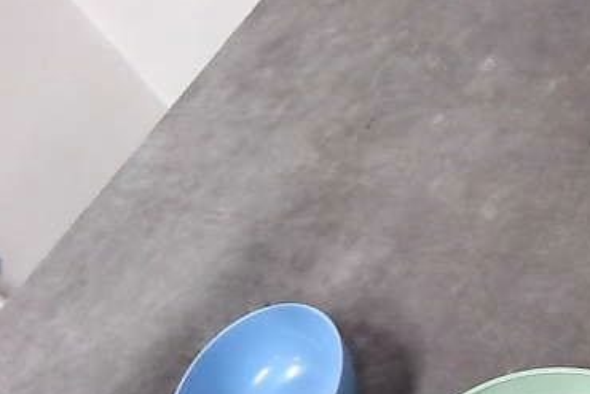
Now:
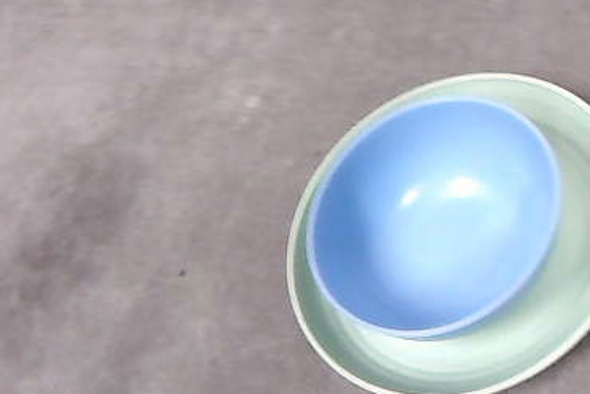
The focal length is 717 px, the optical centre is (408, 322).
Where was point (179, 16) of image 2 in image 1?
[312, 242]
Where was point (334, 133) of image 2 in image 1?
[432, 391]
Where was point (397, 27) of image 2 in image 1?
[512, 292]
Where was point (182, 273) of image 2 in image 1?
out of view
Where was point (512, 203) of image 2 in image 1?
out of view
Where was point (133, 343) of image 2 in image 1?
out of view
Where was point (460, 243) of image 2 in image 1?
out of view
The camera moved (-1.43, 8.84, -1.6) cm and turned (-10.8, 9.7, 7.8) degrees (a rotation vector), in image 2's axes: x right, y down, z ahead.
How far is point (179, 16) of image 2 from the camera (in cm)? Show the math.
In image 1: (312, 242)
Lens distortion: small
With the camera's turn undone = (312, 242) rotated by (10.8, -9.7, -7.8) degrees = (157, 118)
Shift in y = 118 - 16 = 102 px
Pixels from centre = 118 - 322 = -204 px
Depth = (focal length * move down - pixels from centre * move ahead) / shift = (717 * 8.84 - (-204) * (-1.6)) / 102 = (6338.28 - 326.4) / 102 = 6011.88 / 102 = 58.9 cm
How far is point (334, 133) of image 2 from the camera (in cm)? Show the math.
In image 1: (432, 391)
Lens distortion: small
With the camera's turn undone = (432, 391) rotated by (10.8, -9.7, -7.8) degrees = (310, 260)
Shift in y = 260 - 133 = 127 px
Pixels from centre = 260 - 322 = -62 px
Depth = (focal length * move down - pixels from centre * move ahead) / shift = (717 * 8.84 - (-62) * (-1.6)) / 127 = (6338.28 - 99.2) / 127 = 6239.08 / 127 = 49.1 cm
